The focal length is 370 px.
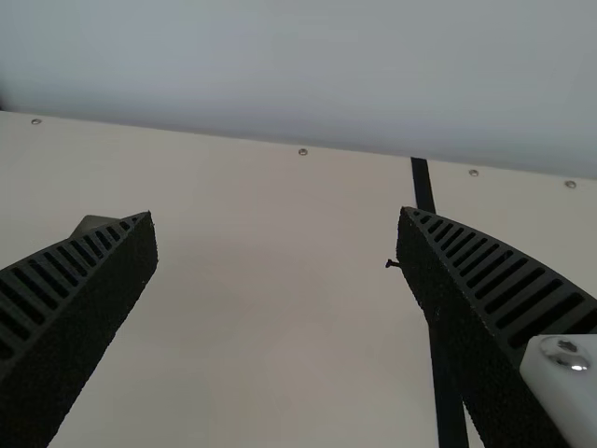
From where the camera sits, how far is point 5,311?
7.2 cm

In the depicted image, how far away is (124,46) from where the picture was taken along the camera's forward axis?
21.60 inches

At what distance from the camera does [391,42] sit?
0.495 meters

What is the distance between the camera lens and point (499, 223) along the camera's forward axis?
46.6 cm

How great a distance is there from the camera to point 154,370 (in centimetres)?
32.7

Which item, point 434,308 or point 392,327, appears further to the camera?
point 392,327

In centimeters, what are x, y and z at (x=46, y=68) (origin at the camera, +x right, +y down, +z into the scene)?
(-41.3, -25.3, 59.2)

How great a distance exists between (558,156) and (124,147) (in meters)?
0.665

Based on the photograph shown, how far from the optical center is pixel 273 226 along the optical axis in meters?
0.449

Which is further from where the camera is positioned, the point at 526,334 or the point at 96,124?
the point at 96,124

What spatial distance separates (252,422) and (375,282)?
186 millimetres

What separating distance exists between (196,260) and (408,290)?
23.4 centimetres

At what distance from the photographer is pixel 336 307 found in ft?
1.235

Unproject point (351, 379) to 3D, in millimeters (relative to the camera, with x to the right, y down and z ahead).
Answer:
(47, 140, 328)

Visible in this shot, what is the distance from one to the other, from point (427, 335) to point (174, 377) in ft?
0.790

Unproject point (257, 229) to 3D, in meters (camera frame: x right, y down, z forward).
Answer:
(-0.050, 0.007, 0.445)

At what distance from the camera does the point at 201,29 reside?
51.6 cm

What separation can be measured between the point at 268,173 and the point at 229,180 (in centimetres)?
5.6

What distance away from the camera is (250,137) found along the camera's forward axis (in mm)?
621

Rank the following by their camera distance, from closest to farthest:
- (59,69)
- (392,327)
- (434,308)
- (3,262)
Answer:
(434,308) → (392,327) → (3,262) → (59,69)

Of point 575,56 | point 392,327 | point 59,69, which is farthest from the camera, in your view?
point 59,69

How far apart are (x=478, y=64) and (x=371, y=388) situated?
443 millimetres
